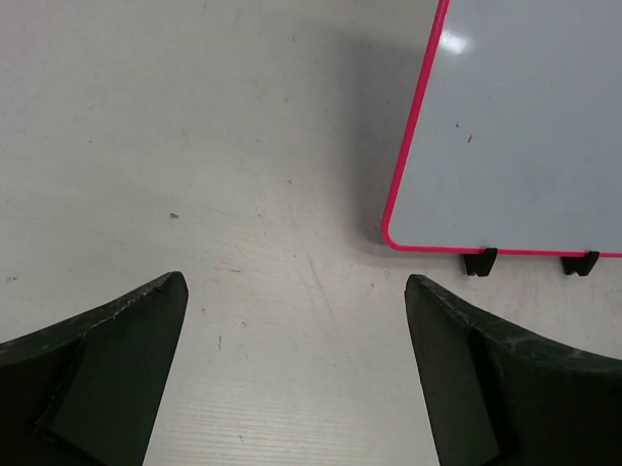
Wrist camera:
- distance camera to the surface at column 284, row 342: 0.338 m
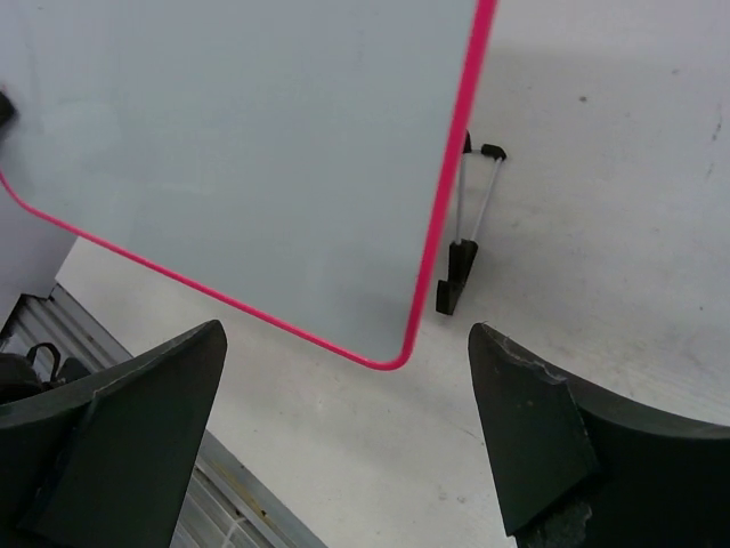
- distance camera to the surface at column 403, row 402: 0.416 m
